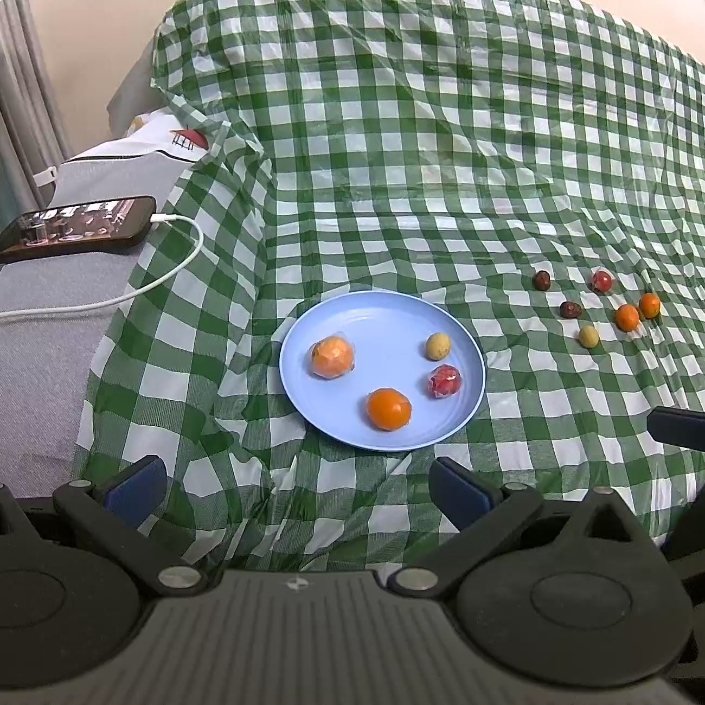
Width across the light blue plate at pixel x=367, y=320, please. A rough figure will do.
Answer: My estimate is 0.20 m.
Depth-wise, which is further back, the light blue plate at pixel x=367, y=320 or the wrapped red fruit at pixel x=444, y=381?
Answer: The farther one is the light blue plate.
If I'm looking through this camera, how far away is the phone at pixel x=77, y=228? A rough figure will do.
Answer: 0.31 m or so.
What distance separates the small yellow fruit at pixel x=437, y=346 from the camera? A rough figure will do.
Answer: 0.39 m.
